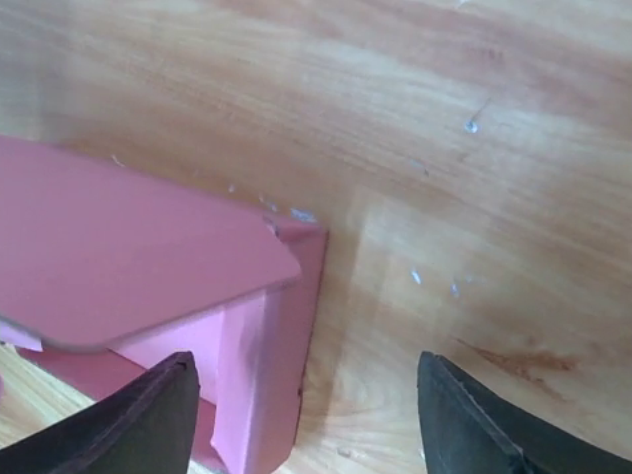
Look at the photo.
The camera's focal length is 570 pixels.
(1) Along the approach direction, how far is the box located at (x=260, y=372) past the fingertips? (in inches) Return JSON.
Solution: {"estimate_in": 0.2}
